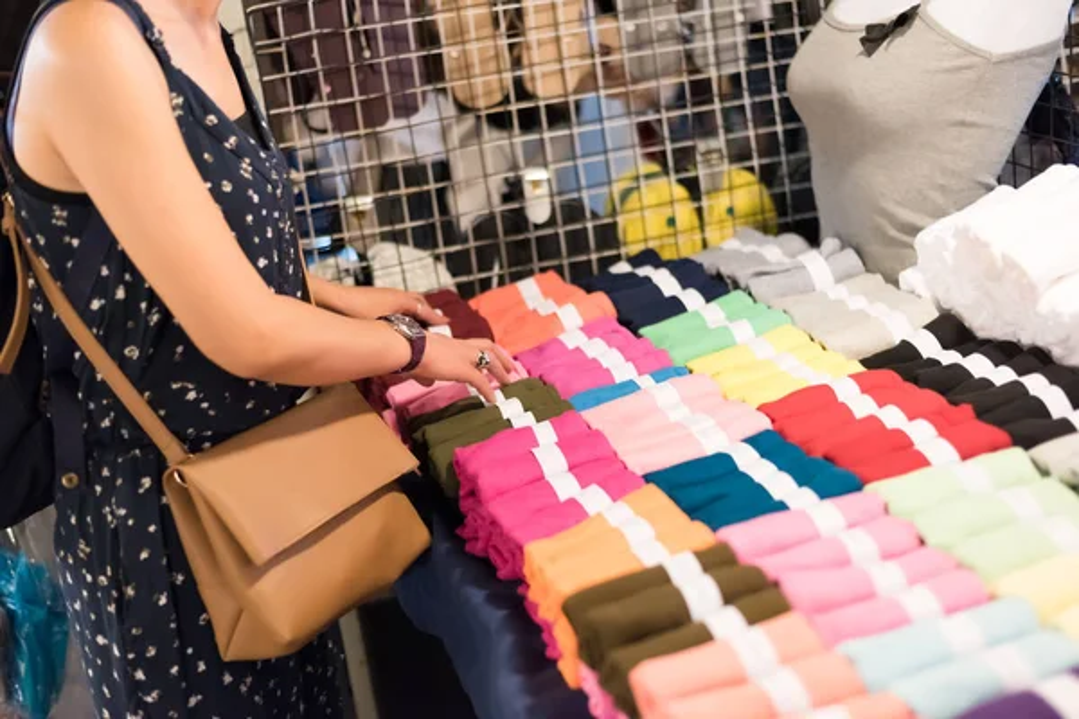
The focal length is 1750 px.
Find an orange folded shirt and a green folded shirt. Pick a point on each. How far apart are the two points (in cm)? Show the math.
Orange folded shirt: at (605, 558), depth: about 190.6 cm
Green folded shirt: at (955, 480), depth: about 199.0 cm
Difference across the image: about 40.8 cm
Depth difference = 199.0 - 190.6 = 8.4 cm
Straight-line distance = sqrt(difference across the image^2 + depth difference^2) = sqrt(40.8^2 + 8.4^2) = 41.7 cm
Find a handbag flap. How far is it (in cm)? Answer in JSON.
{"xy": [297, 471], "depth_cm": 211.3}
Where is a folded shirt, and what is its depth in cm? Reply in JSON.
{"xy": [937, 640], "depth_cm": 171.2}
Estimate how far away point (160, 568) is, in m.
2.146
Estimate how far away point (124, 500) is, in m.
2.131
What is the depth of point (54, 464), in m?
2.200
